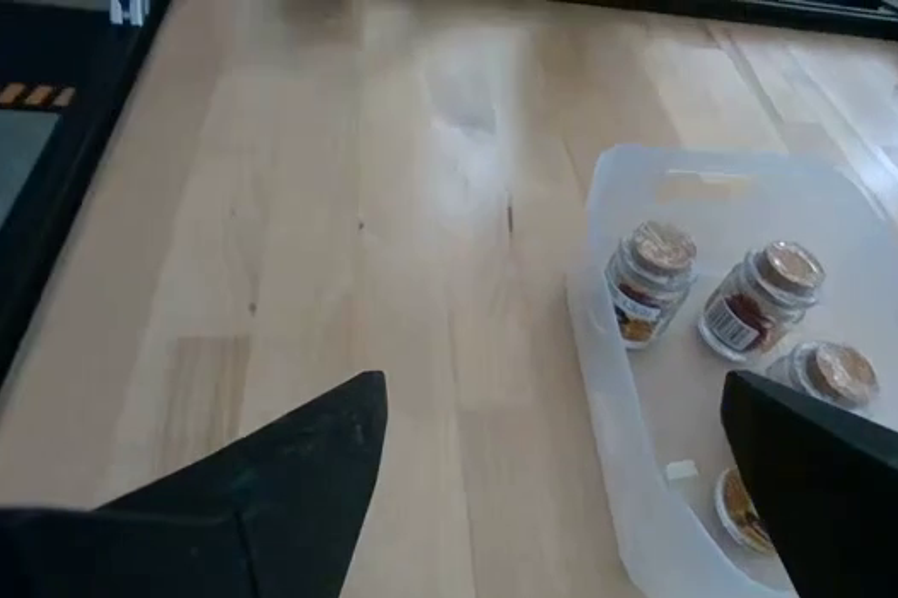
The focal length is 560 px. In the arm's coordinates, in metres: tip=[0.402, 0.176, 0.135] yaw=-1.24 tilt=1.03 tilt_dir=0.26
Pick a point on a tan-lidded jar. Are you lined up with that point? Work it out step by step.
Tan-lidded jar: pixel (825, 369)
Going straight down, the gripper lands at: (490, 572)
Error right in the picture ≈ 0.131 m
Error up in the picture ≈ 0.066 m
Picture right, in the arm's axes = (cos(yaw), sin(yaw)) = (cos(-1.24), sin(-1.24)) = (0.325, -0.946)
Picture up, in the arm's axes = (-sin(yaw), cos(yaw)) = (0.946, 0.325)
Move = error right * picture right + error up * picture up = 0.131 * (0.325, -0.946) + 0.066 * (0.946, 0.325) = (0.105, -0.102) m
Goal = tip + move = (0.402, 0.176) + (0.105, -0.102) = (0.507, 0.074) m
Distance to move = sqrt(0.105^2 + (-0.102)^2) = 0.146 m
Lined up (within 0.02 m)? 0.146 >= 0.02, so no
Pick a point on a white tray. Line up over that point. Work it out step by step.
White tray: pixel (753, 199)
Going straight down, the gripper lands at: (490, 572)
Error right in the picture ≈ 0.138 m
Error up in the picture ≈ 0.183 m
Picture right, in the arm's axes = (cos(yaw), sin(yaw)) = (cos(-1.24), sin(-1.24)) = (0.325, -0.946)
Picture up, in the arm's axes = (-sin(yaw), cos(yaw)) = (0.946, 0.325)
Move = error right * picture right + error up * picture up = 0.138 * (0.325, -0.946) + 0.183 * (0.946, 0.325) = (0.218, -0.071) m
Goal = tip + move = (0.402, 0.176) + (0.218, -0.071) = (0.620, 0.105) m
Distance to move = sqrt(0.218^2 + (-0.071)^2) = 0.229 m
Already lined up (within 0.02 m)? 0.229 >= 0.02, so no
